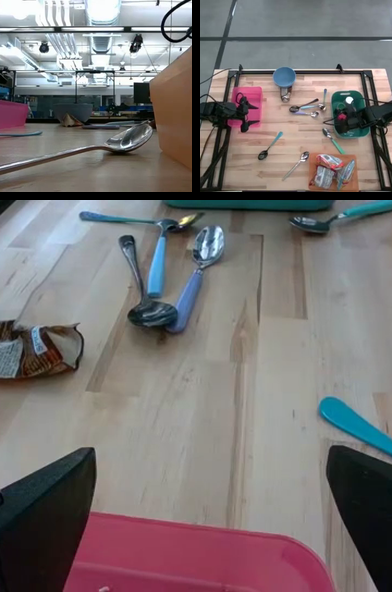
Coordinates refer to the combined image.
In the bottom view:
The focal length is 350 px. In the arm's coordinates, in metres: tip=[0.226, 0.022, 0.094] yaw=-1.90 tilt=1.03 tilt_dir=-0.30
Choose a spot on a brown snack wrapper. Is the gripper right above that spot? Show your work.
Brown snack wrapper: pixel (15, 349)
Where the gripper would land: (209, 530)
Gap right in the picture ≈ -0.154 m
Gap up in the picture ≈ 0.162 m
Picture right, in the arm's axes = (cos(yaw), sin(yaw)) = (cos(-1.90), sin(-1.90)) = (-0.323, -0.946)
Picture up, in the arm's axes = (-sin(yaw), cos(yaw)) = (0.946, -0.323)
Move = gap right × picture right + gap up × picture up = -0.154 × (-0.323, -0.946) + 0.162 × (0.946, -0.323) = (0.203, 0.093) m
Goal = tip + move = (0.226, 0.022) + (0.203, 0.093) = (0.429, 0.115) m
Length of the move = √(0.203² + 0.093²) = 0.223 m
Lined up (within 0.02 m)? 0.223 ≥ 0.02, so no
